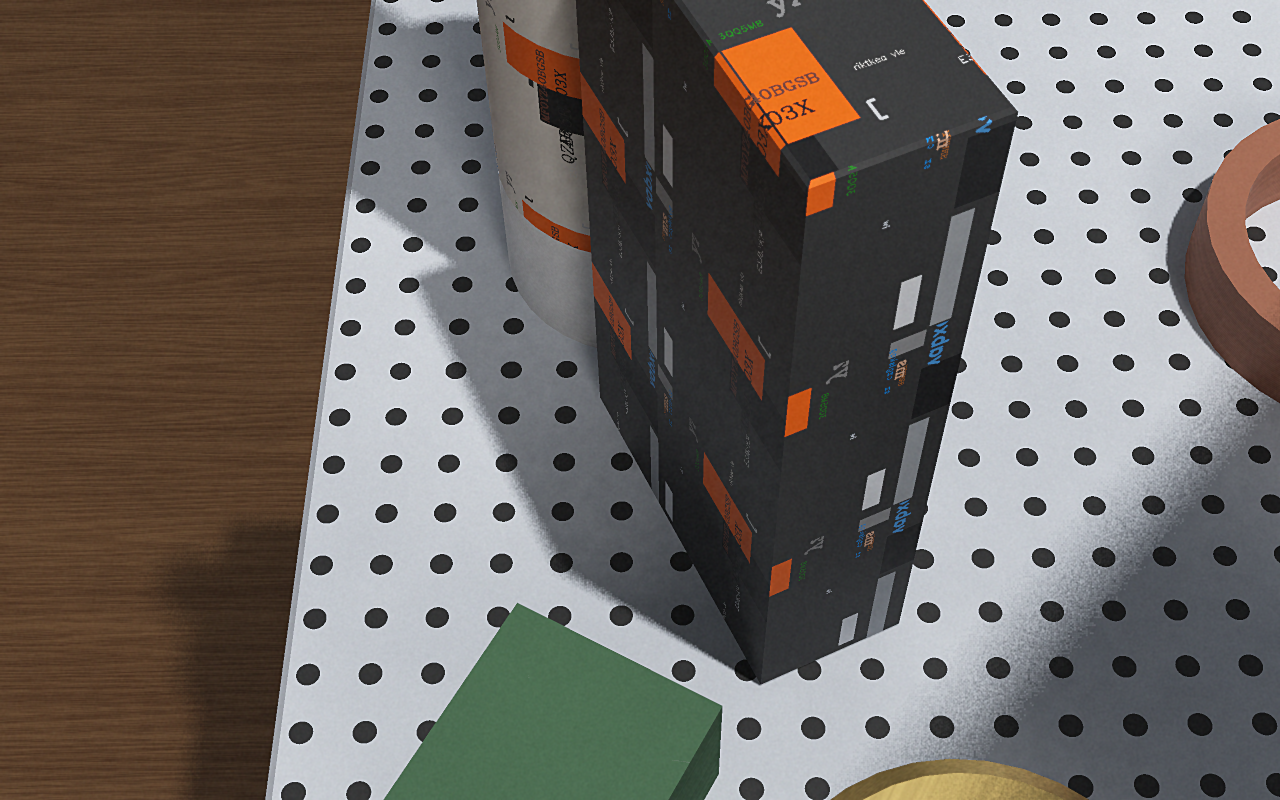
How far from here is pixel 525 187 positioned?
1.378ft

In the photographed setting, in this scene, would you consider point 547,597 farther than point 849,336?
Yes

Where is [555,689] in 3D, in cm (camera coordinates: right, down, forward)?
(-1.8, 6.2, 35.8)

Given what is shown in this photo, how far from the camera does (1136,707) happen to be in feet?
1.290

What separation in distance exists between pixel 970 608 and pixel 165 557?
1091mm

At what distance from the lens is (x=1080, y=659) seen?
1.314 ft

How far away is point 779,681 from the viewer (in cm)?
39.8

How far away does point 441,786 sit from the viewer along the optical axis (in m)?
0.346

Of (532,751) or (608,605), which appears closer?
(532,751)

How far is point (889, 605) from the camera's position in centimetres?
39.5

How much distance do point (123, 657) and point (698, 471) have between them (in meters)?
1.064

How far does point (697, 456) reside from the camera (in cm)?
37.5

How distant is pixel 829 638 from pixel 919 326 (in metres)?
0.115

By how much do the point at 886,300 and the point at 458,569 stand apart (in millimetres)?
165

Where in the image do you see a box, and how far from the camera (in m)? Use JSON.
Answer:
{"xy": [787, 287], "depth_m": 0.281}

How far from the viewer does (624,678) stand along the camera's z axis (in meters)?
0.359

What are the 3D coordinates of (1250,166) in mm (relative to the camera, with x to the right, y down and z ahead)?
(167, -64, 459)

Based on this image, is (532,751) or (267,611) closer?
(532,751)
